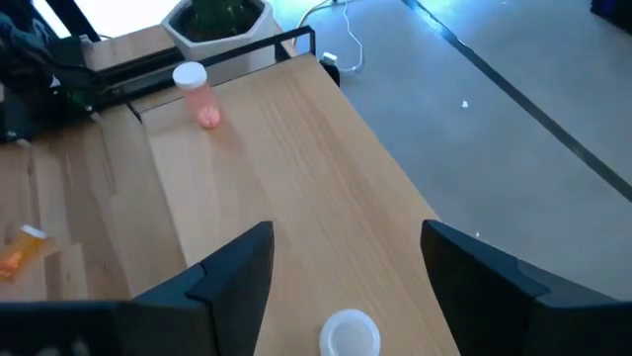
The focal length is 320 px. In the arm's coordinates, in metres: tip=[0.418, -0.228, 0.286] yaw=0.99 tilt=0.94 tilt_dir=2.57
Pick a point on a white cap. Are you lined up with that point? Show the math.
White cap: pixel (350, 334)
Spot straight below the gripper: (340, 313)
Gap right in the picture ≈ 0.003 m
Gap up in the picture ≈ -0.021 m
Picture right, in the arm's axes = (cos(yaw), sin(yaw)) = (cos(0.99), sin(0.99)) = (0.549, 0.836)
Picture up, in the arm's axes = (-sin(yaw), cos(yaw)) = (-0.836, 0.549)
Move = gap right × picture right + gap up × picture up = 0.003 × (0.549, 0.836) + (-0.021) × (-0.836, 0.549) = (0.019, -0.009) m
New position = tip + move = (0.418, -0.228) + (0.019, -0.009) = (0.437, -0.237) m
Length of the move = √(0.019² + (-0.009)²) = 0.021 m
Lined up (within 0.02 m)? 0.021 ≥ 0.02, so no
